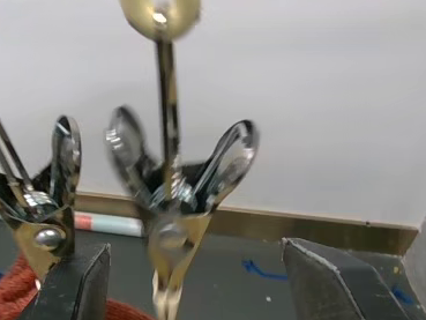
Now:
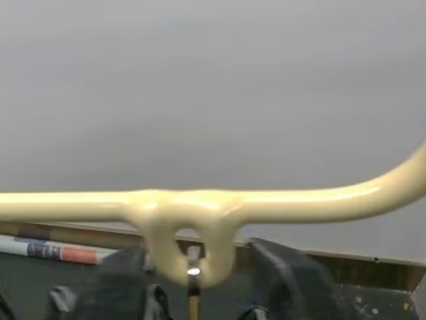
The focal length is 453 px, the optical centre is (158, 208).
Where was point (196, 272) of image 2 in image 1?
moved
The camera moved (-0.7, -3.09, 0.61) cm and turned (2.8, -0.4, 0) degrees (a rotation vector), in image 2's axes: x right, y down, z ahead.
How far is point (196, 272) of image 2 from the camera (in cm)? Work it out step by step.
Same point in image 1: it moved, so can't triangulate
Estimated depth ≈ 10.0 cm
